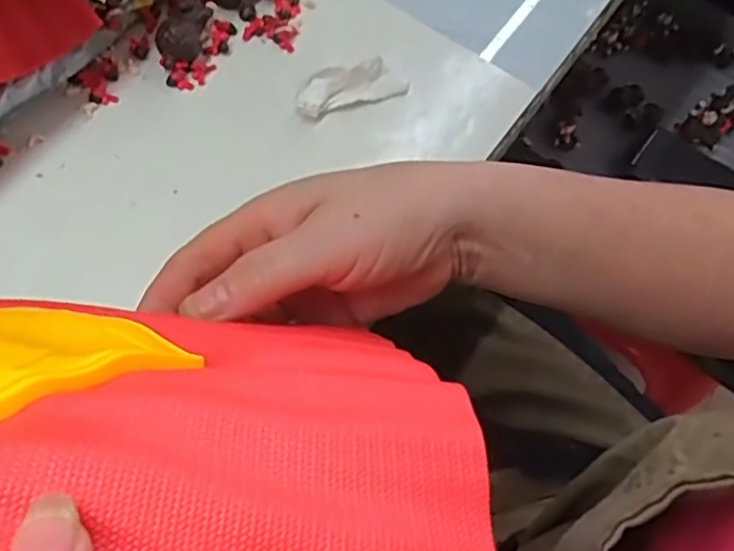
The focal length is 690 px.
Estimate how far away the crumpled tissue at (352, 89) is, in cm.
38.8
